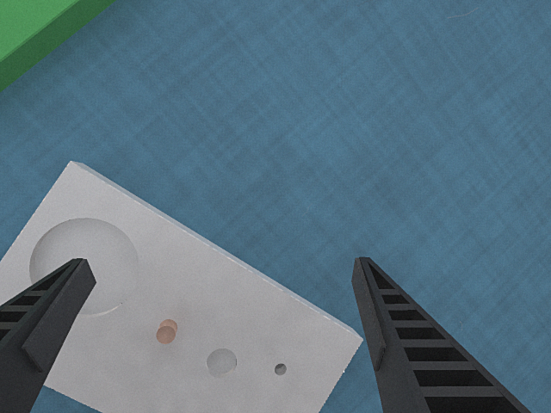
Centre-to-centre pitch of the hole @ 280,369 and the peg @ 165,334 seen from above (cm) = 5
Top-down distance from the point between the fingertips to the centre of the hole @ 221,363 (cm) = 5
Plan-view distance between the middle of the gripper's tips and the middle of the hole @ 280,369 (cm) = 6
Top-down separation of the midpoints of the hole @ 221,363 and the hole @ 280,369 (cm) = 3
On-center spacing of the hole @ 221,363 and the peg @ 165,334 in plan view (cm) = 3
